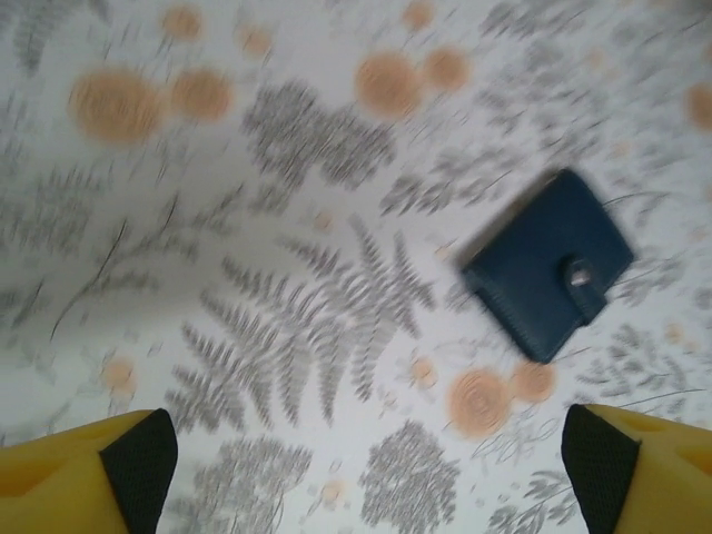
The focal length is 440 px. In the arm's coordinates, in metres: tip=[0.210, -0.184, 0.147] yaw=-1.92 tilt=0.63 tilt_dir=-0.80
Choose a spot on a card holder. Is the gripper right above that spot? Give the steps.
Card holder: at (542, 275)
Spot straight below the gripper: (287, 361)
Gap right in the image ≈ 0.146 m
Gap up in the image ≈ 0.044 m
Image right, in the arm's axes = (cos(yaw), sin(yaw)) = (cos(-1.92), sin(-1.92)) = (-0.342, -0.940)
Image up, in the arm's axes = (-sin(yaw), cos(yaw)) = (0.940, -0.342)
Move = gap right * image right + gap up * image up = 0.146 * (-0.342, -0.940) + 0.044 * (0.940, -0.342) = (-0.009, -0.152) m
Target = tip + move = (0.210, -0.184) + (-0.009, -0.152) = (0.201, -0.336) m
Distance to move = sqrt((-0.009)^2 + (-0.152)^2) = 0.152 m
Lined up (within 0.02 m)? 0.152 >= 0.02, so no
